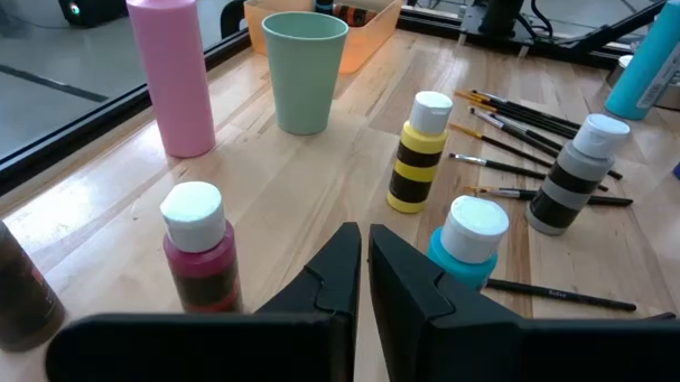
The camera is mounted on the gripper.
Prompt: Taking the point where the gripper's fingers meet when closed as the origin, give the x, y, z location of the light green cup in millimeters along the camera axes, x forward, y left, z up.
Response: (233, 42, 123)

